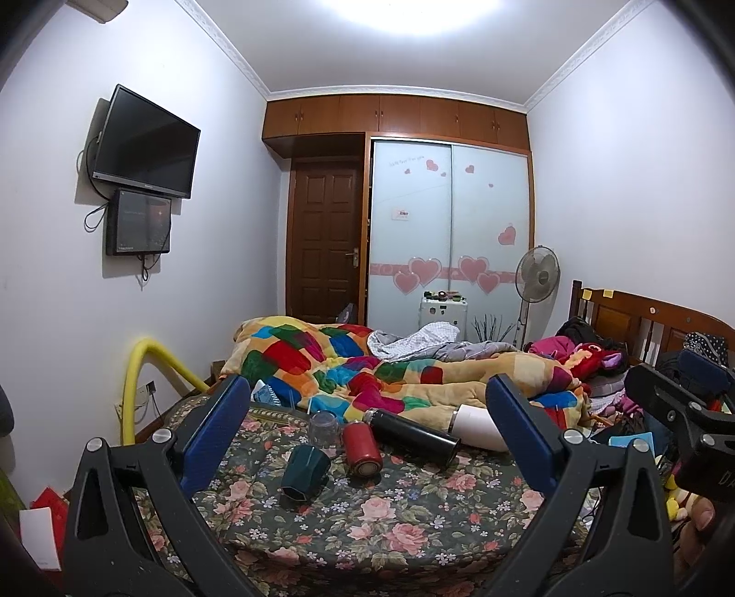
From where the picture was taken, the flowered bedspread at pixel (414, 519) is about 33.7 cm away.
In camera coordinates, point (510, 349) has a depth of 106.2 cm.
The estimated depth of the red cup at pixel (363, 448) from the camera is 45.0 cm.
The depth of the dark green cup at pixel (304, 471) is 38.3 cm.
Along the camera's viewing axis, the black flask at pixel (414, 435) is 48.8 cm out.
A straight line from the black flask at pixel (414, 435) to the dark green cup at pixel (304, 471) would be 21.7 cm long.
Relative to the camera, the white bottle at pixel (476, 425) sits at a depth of 48.8 cm.
